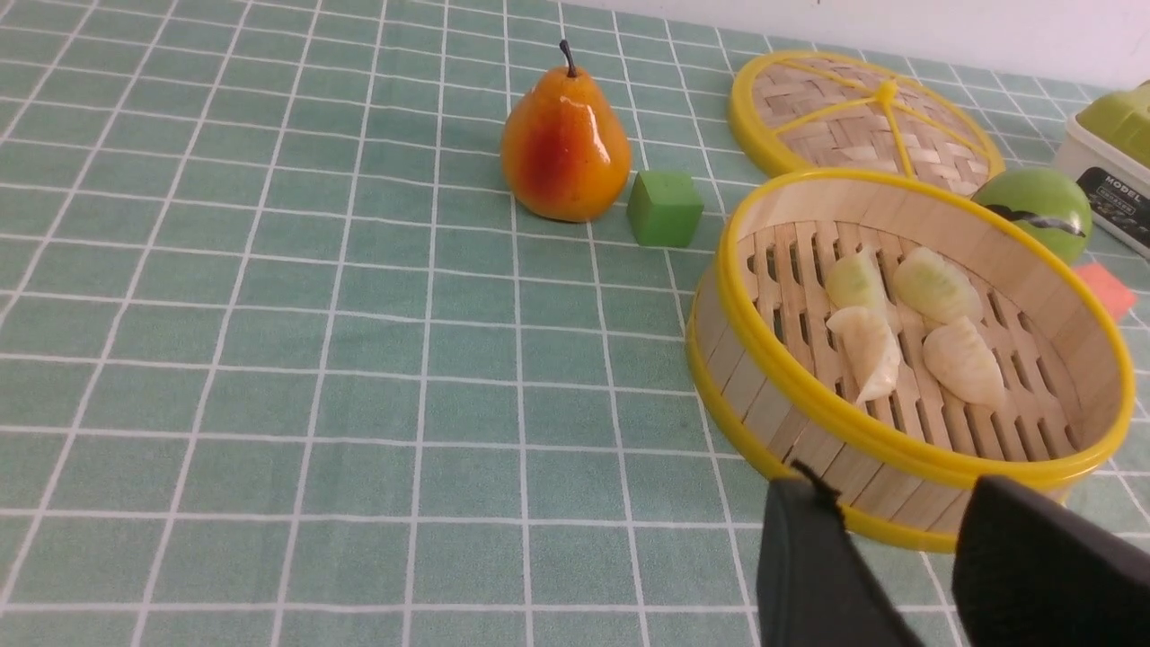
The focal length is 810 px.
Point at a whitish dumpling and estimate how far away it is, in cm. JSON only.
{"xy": [860, 326], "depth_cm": 42.6}
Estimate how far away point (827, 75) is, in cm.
66.2
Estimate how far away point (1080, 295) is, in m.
0.452
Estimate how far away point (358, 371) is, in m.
0.399
